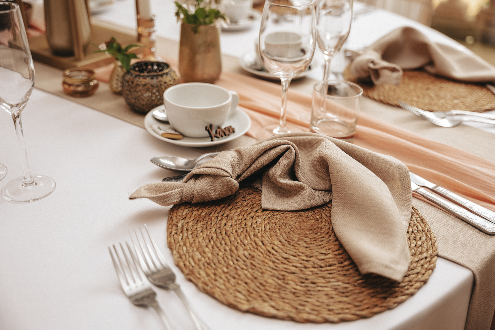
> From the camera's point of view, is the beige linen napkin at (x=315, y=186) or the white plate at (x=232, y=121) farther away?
The white plate
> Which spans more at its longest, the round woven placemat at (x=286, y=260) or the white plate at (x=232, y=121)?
The round woven placemat
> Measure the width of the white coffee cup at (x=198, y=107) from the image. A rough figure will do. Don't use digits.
Four inches
